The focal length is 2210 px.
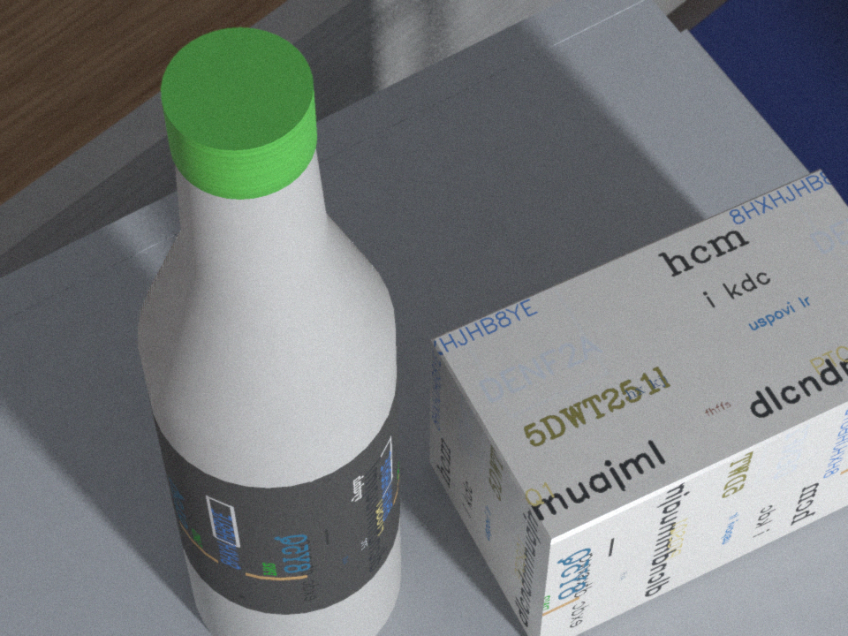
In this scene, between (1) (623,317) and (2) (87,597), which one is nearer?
(1) (623,317)

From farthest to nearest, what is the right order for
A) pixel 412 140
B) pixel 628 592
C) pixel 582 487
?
pixel 412 140 > pixel 628 592 > pixel 582 487

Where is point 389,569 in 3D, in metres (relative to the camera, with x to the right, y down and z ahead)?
(-0.009, 0.068, 0.600)

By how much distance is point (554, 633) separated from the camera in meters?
0.612

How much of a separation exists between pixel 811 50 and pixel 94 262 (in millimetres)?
638

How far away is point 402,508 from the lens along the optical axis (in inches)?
25.29

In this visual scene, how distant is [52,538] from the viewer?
0.638 meters

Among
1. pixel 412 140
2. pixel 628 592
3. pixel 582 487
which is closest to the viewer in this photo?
pixel 582 487

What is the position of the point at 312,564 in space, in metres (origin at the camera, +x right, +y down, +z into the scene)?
(-0.028, 0.062, 0.558)

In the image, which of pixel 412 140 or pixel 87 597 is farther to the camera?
pixel 412 140

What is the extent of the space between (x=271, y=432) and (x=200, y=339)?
2.9 cm

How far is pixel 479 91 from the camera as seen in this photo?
719mm

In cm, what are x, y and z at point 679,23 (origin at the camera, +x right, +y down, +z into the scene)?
(14.8, -17.0, 127.6)

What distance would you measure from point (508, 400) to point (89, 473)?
0.466 feet

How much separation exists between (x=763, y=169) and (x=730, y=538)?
141 millimetres

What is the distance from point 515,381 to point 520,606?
7.3 centimetres

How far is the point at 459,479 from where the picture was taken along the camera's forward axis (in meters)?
0.622

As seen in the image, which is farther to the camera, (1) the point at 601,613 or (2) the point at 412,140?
(2) the point at 412,140

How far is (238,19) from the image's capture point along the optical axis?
2339 mm

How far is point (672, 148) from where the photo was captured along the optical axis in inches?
27.86

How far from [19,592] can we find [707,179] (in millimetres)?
250

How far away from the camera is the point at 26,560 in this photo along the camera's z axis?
634mm

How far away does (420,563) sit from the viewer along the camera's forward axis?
63.4 centimetres
